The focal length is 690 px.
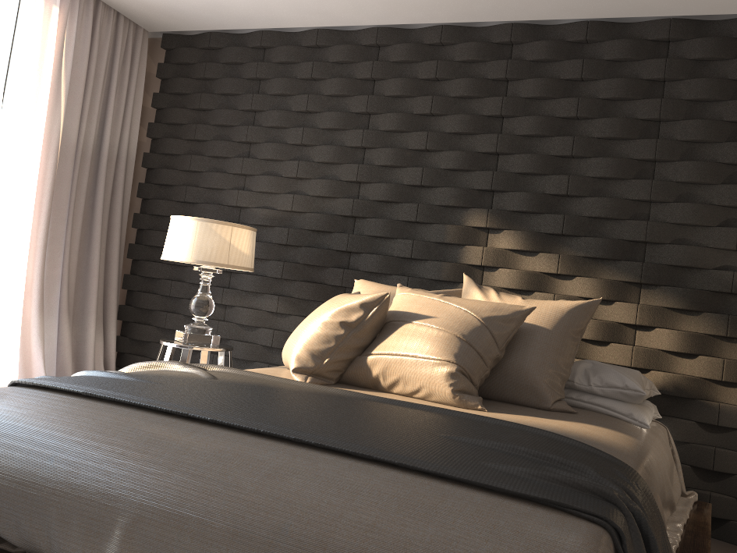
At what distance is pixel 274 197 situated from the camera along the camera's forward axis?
4168mm

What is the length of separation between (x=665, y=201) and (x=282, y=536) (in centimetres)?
249

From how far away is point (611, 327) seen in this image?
318cm

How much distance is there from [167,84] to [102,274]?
129 cm

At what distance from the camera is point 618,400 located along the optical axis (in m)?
2.73

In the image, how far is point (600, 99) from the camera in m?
3.30

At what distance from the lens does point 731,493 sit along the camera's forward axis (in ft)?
9.47

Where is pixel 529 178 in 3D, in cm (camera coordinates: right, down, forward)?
(83, -51, 345)

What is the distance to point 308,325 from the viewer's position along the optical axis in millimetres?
2691

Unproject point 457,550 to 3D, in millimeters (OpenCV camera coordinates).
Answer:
(166, 511, 1280)

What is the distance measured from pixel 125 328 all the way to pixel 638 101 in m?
3.40

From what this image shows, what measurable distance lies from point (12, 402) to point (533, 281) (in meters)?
2.28

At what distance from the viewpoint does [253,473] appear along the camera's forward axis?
1536 millimetres

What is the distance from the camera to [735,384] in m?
2.92

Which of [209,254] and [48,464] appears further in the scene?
[209,254]

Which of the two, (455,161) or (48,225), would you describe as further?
(48,225)

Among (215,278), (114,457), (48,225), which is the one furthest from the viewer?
(215,278)

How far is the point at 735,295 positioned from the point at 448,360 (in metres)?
1.49

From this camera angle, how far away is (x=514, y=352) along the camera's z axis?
8.73 feet

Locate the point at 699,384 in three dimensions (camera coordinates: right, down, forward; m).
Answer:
(1.50, 0.49, 2.98)

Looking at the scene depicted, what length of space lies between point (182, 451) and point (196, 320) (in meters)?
2.08

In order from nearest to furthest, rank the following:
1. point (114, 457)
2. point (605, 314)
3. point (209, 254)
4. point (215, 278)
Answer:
point (114, 457)
point (605, 314)
point (209, 254)
point (215, 278)
